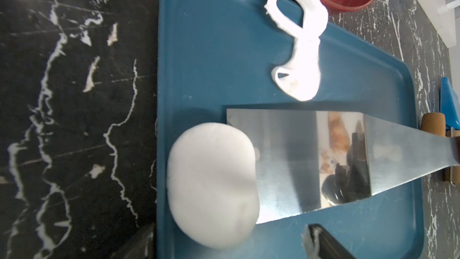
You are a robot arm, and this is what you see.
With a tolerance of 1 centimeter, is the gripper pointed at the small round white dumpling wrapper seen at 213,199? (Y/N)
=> N
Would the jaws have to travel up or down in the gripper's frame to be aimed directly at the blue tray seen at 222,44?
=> up
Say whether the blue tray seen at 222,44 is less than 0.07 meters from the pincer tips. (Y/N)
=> N
